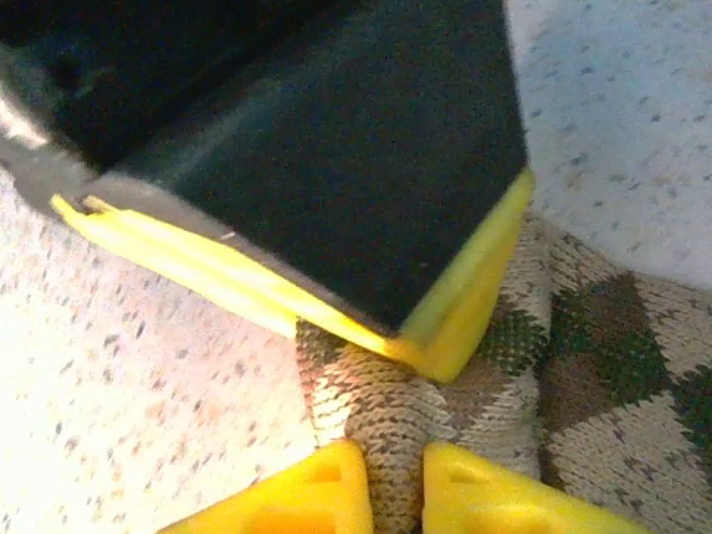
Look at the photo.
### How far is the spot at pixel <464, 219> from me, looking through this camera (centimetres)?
7.6 cm

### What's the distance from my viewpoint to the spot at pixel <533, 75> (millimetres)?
156 mm

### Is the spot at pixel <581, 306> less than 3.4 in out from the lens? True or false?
false

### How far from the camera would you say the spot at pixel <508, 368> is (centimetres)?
10.4 cm

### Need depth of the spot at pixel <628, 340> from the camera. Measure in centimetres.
11.0 cm

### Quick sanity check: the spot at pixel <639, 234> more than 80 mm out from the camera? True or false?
true

